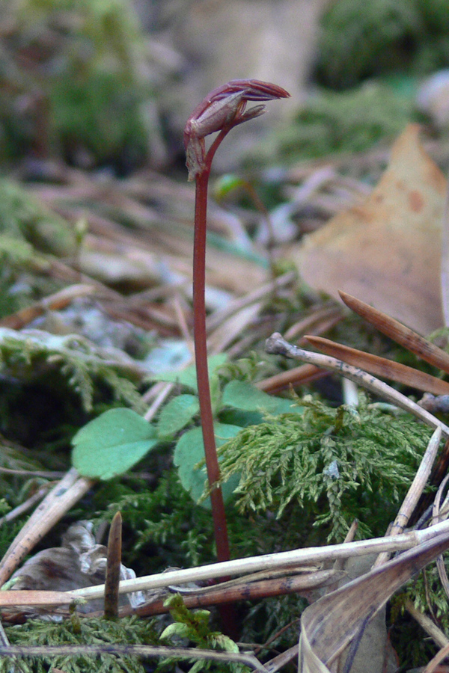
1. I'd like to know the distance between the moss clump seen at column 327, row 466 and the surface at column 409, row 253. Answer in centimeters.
6.2
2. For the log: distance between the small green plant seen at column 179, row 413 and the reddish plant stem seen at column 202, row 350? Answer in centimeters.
2.1
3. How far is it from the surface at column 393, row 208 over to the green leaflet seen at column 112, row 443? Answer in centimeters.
7.9
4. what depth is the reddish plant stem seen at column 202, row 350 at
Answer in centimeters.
11.2
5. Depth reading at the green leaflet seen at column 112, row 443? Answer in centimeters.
12.8
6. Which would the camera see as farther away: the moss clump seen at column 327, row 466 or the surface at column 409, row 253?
surface at column 409, row 253
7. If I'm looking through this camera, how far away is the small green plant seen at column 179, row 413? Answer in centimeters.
13.0
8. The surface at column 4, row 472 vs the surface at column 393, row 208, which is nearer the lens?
surface at column 4, row 472
